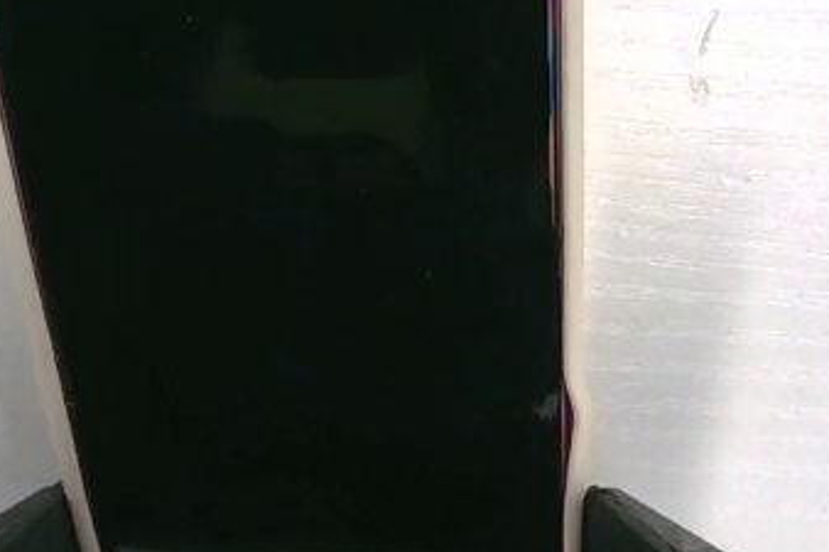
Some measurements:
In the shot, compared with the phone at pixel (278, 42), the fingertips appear lower.
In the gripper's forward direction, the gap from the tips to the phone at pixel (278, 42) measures 26 mm.
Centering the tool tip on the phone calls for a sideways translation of 6 mm to the left.
